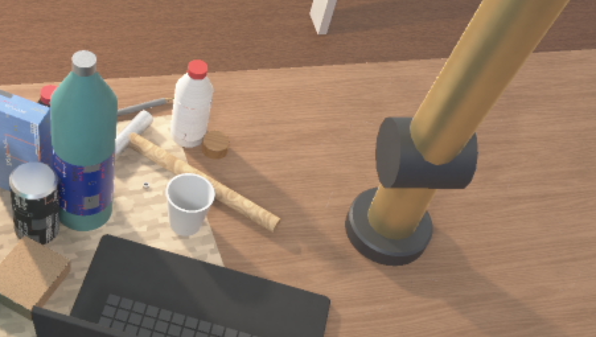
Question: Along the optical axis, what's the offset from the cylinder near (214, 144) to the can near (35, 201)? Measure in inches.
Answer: about -9.7 inches

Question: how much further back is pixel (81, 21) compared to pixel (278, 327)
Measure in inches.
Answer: about 64.1 inches

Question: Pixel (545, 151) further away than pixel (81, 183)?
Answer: yes

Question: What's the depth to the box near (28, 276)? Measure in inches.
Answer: about 45.6 inches

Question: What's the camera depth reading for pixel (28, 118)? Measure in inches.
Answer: about 44.9 inches

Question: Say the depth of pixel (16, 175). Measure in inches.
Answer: about 45.2 inches

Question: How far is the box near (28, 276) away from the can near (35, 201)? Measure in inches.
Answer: about 4.3 inches

